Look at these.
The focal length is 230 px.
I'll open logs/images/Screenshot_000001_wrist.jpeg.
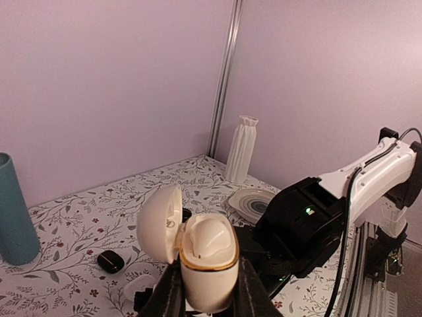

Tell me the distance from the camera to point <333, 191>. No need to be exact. Roughly 0.22 m.
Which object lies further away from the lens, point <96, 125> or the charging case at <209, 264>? Point <96, 125>, by depth.
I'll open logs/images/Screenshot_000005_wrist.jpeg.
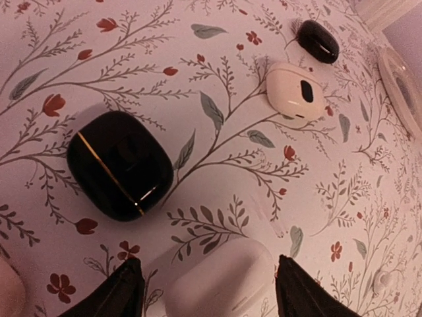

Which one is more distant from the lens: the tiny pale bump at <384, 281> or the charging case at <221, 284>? The tiny pale bump lies farther out.
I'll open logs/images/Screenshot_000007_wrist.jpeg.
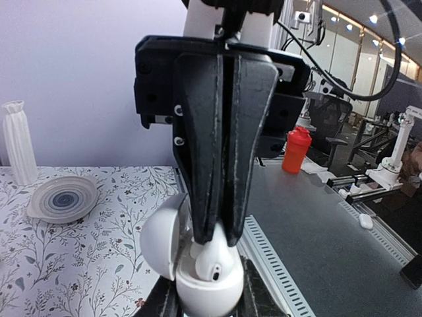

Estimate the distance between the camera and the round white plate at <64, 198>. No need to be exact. 0.49 m or so.
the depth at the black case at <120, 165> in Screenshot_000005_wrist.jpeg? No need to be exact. It's about 0.10 m away.
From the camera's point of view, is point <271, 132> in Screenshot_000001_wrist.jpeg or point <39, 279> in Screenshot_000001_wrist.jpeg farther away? It would be point <271, 132> in Screenshot_000001_wrist.jpeg.
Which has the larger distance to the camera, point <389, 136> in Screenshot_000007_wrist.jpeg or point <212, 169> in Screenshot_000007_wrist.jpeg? It's point <389, 136> in Screenshot_000007_wrist.jpeg.
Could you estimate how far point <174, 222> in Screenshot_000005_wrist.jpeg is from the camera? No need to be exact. About 0.12 m from the camera.
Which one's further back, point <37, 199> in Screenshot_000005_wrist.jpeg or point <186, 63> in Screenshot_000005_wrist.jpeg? Point <186, 63> in Screenshot_000005_wrist.jpeg is further.
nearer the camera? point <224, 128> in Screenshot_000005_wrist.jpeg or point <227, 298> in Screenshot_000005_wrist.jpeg Point <227, 298> in Screenshot_000005_wrist.jpeg is closer to the camera.
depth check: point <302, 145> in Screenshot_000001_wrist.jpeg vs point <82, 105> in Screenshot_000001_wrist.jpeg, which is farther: I think point <302, 145> in Screenshot_000001_wrist.jpeg.
